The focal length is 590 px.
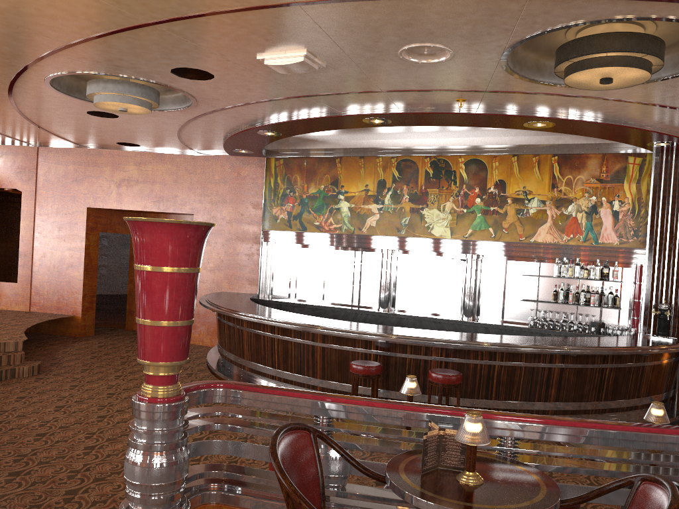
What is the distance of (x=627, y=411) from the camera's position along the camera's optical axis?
702cm

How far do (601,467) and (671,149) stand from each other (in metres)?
6.65

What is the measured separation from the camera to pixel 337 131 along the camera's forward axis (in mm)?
9294

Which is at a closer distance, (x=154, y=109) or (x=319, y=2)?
(x=319, y=2)

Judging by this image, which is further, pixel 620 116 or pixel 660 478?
pixel 620 116

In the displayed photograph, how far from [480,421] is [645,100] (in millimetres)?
4962

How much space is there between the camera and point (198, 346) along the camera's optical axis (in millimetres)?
10897

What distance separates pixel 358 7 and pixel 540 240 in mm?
5707

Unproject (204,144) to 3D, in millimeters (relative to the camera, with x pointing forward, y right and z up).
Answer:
(10111, -2320, 2028)

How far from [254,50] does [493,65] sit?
6.72 feet

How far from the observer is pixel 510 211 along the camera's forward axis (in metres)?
8.94

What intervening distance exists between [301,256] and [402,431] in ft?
26.7

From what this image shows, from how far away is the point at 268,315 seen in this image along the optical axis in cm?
757

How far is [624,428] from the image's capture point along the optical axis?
8.17ft

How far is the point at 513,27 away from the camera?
420 cm

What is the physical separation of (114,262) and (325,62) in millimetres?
16738

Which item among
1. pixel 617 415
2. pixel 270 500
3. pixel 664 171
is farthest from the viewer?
pixel 664 171

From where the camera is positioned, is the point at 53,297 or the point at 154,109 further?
the point at 53,297

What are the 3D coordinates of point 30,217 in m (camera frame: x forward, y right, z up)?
(11.24, -5.90, 0.87)

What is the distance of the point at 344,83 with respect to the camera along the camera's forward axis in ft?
19.3

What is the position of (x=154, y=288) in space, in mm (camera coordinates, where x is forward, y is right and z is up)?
(2435, -765, -108)

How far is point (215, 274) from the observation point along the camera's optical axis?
1088 cm

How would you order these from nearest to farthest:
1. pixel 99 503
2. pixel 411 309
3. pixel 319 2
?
1. pixel 319 2
2. pixel 99 503
3. pixel 411 309
